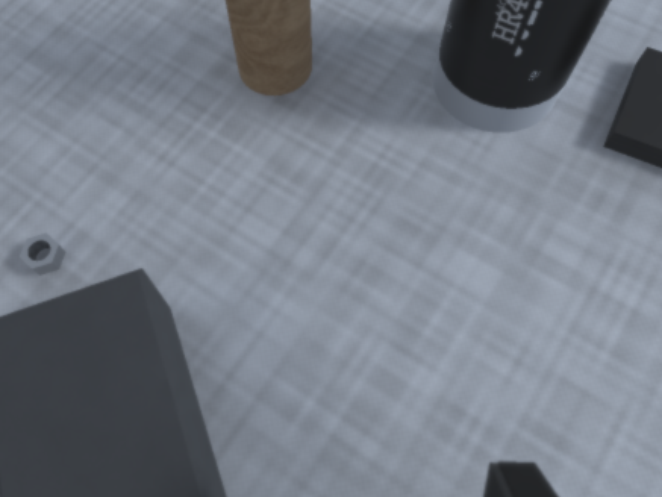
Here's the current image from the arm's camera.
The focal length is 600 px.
- Based on this photo, what's the distance between the block at 109,471 and the nut at 37,247? Tell me briefly.
- The distance is about 10.3 centimeters.
- distance camera the block at 109,471
Tell me briefly.
- Roughly 15.1 centimeters.
- What's the depth to the nut at 37,247? Tell me briefly.
- It's 21.8 centimeters away.
- The point at 450,299 from the point at 190,476, distance? Tell me briefly.
- About 10.9 centimeters, straight-line.
- Which one is less deep in the scene, the point at 396,44 or the point at 499,362? Tell me briefly.
- The point at 499,362 is the nearer one.
- Distance, the point at 396,44 to the point at 499,362? Tell me briefly.
- It's about 14.3 centimeters.
- Work out how far the point at 102,462 is from the camera's viewpoint. Tell me briefly.
- About 15.2 centimeters from the camera.
